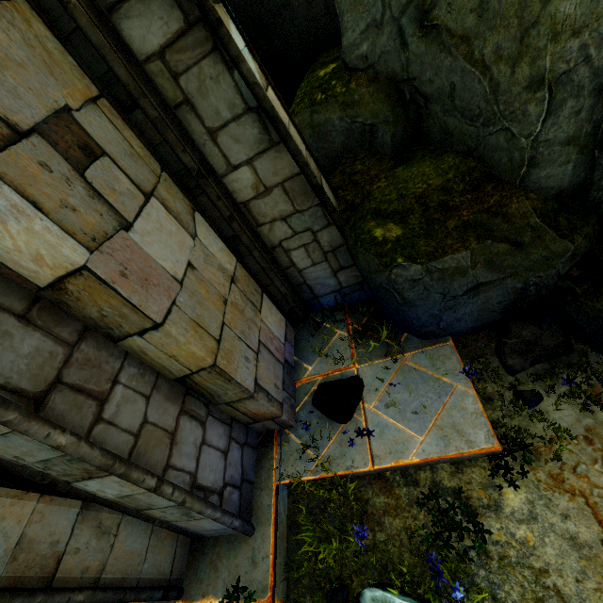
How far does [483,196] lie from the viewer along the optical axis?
9.69 feet

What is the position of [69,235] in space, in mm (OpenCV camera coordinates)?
(-1371, -392, 1780)

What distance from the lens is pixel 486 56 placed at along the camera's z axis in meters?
2.52

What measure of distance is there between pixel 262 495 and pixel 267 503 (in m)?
0.10

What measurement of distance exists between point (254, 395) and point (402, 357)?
1775 millimetres

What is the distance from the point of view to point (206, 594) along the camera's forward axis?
9.48ft

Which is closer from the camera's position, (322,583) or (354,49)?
(322,583)

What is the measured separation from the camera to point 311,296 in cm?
446

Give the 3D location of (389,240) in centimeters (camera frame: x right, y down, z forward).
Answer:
(90, -62, 308)

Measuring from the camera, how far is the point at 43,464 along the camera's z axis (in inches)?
80.9

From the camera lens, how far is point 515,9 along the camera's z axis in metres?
2.24

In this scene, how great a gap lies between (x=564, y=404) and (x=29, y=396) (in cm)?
415

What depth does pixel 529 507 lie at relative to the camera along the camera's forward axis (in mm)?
2455

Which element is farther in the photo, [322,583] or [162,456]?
[322,583]

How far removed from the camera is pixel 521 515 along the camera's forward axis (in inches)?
96.3

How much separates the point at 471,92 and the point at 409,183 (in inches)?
36.2

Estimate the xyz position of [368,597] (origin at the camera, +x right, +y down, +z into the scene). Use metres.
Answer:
(0.54, 2.36, 2.40)

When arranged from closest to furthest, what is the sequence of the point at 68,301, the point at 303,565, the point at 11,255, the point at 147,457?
the point at 11,255 → the point at 68,301 → the point at 147,457 → the point at 303,565

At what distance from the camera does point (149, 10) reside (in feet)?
7.36

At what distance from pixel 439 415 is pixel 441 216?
6.59 feet

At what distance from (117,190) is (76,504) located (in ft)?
8.64

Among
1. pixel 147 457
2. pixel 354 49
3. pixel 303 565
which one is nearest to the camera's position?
pixel 147 457
